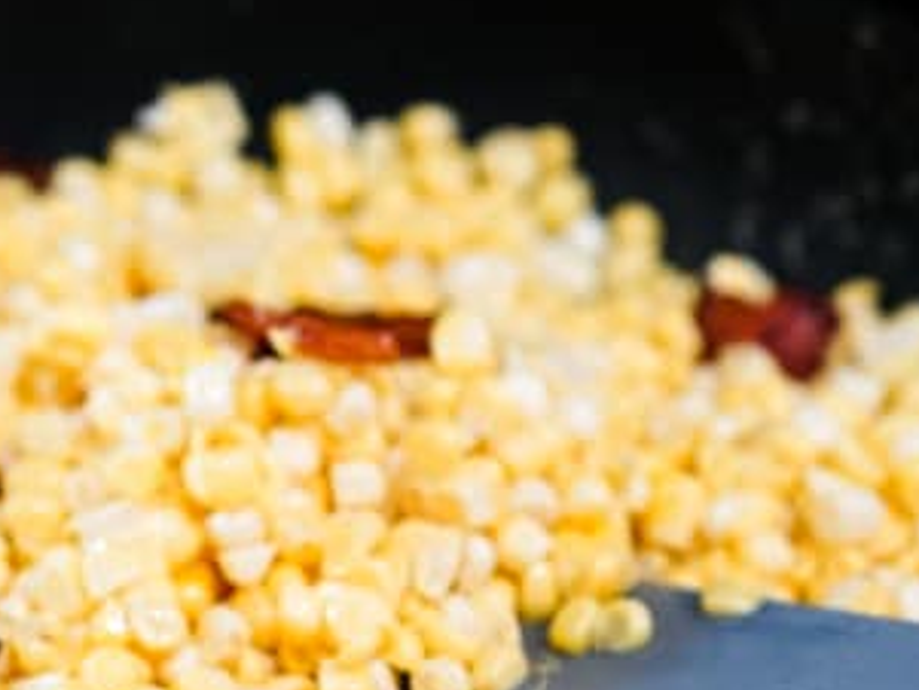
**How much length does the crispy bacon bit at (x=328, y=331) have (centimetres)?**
3.3

